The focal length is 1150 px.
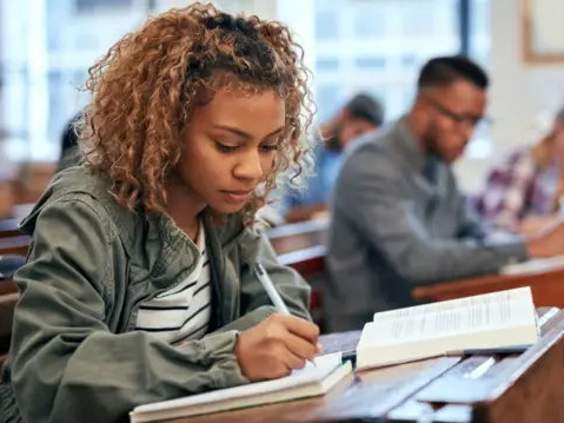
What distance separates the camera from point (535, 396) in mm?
1362

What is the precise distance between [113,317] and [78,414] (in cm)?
23

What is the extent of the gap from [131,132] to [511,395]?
676mm

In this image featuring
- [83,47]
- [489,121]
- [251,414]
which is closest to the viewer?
[251,414]

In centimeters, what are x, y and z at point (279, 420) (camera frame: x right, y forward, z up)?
(0, 127, -23)

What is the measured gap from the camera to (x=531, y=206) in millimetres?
5062

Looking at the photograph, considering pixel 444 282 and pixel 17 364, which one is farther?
pixel 444 282

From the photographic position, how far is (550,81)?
7255mm

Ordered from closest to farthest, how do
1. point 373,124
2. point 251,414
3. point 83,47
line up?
point 251,414
point 373,124
point 83,47

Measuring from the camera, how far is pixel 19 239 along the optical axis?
11.6 ft

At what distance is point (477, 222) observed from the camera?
3992mm

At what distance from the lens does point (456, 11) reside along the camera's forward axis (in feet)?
25.6

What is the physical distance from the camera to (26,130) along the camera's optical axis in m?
9.11

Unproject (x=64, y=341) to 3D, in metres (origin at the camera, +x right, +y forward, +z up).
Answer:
(-0.27, 1.42, -0.16)

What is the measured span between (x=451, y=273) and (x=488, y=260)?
0.35 ft

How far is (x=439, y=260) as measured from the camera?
3.14 meters

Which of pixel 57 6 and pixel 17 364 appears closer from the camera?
pixel 17 364

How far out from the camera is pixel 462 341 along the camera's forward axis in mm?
1524

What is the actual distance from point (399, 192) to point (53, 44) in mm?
6817

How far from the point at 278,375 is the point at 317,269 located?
71.8 inches

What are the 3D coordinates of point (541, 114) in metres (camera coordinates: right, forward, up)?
(1.60, 7.04, 0.60)

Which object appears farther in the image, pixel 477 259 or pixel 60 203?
pixel 477 259

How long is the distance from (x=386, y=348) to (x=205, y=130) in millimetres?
400
